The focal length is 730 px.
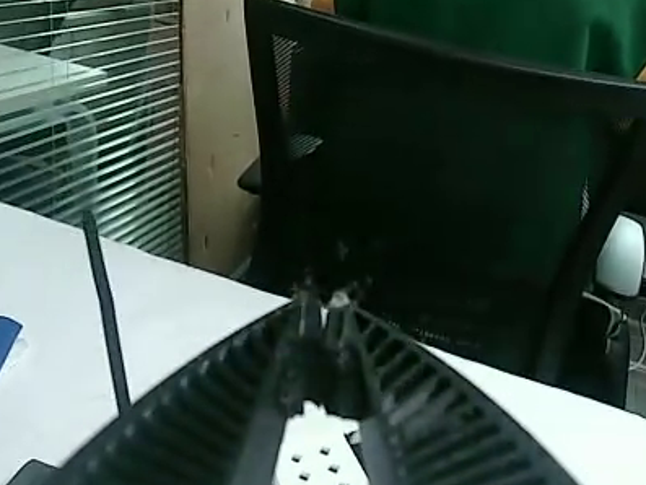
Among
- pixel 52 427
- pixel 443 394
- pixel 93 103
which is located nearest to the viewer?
pixel 443 394

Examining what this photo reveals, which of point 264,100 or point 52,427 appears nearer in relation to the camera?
point 52,427

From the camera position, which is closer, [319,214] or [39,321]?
[39,321]

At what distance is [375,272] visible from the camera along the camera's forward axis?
989 mm

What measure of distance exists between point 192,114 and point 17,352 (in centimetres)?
75.6

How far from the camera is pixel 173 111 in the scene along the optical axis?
1274mm

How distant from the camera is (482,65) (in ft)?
2.529

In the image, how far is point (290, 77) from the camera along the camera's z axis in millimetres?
887

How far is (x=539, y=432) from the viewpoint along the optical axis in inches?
22.31

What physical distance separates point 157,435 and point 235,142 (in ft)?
4.342

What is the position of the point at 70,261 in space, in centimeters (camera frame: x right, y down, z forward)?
(-23.4, 1.7, 70.4)

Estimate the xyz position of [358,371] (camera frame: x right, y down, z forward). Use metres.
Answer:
(0.006, 0.021, 0.119)

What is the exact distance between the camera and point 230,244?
1.483 meters

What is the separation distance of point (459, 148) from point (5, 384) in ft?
1.760

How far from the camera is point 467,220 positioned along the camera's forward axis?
905 mm

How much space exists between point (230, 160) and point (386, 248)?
1.746 ft

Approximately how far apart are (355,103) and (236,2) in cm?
51.8

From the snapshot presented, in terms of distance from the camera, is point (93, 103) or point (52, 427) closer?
point (52, 427)

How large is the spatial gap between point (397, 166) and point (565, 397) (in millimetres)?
385

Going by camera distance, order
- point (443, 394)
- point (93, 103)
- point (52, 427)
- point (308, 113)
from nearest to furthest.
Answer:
point (443, 394)
point (52, 427)
point (308, 113)
point (93, 103)

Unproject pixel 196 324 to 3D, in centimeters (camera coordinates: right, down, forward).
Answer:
(-10.8, 7.0, 64.0)

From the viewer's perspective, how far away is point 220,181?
55.06 inches

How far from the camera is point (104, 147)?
1183mm
